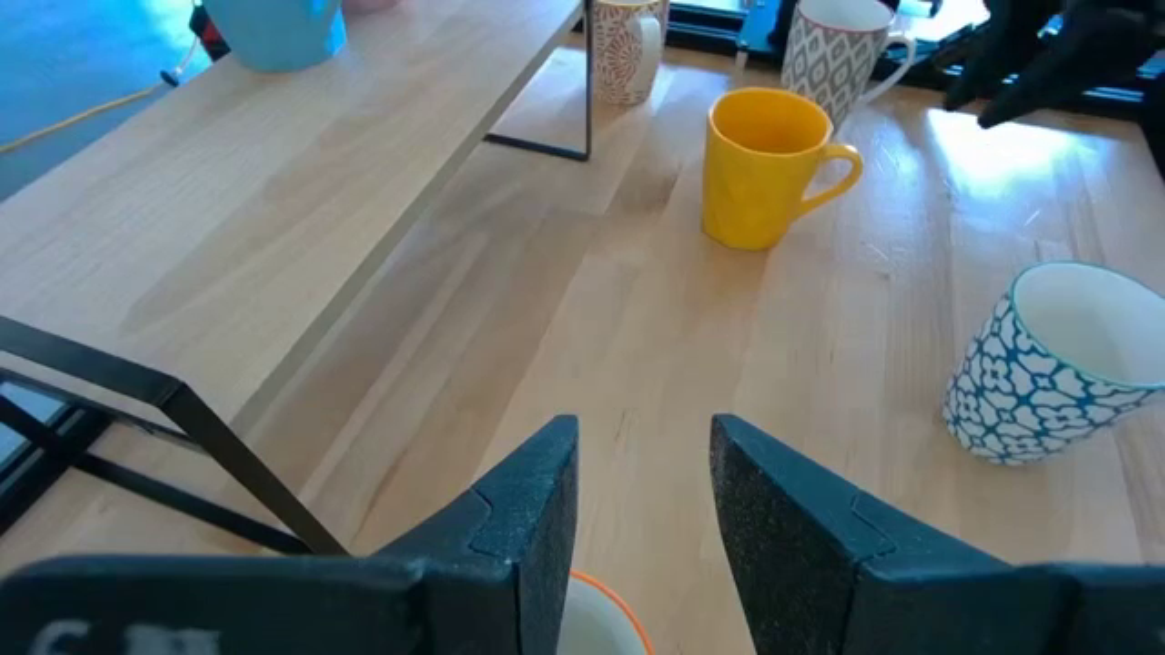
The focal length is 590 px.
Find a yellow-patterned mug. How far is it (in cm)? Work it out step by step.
Position in the image: (770, 117)
Endpoints: (779, 239), (787, 92)
Size in pixels = sqrt((787 - 779)**2 + (239 - 92)**2) = 147 px
Real size ~ 11.1 cm
Distance from the camera = focal length * real size / size in pixels = 590 * 11.1 / 147 = 44.6 cm
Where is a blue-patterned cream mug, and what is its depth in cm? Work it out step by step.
Position in the image: (1062, 366)
Endpoints: (1013, 282), (1093, 432)
Size in pixels = sqrt((1093 - 1013)**2 + (432 - 282)**2) = 170 px
Real size ~ 8.6 cm
Distance from the camera = focal length * real size / size in pixels = 590 * 8.6 / 170 = 29.8 cm
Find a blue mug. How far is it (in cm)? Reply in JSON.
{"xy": [284, 35], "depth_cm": 35.7}
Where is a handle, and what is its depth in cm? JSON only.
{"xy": [840, 151], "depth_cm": 43.1}
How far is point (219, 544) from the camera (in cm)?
33.4
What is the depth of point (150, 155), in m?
0.318
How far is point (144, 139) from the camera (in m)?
0.328
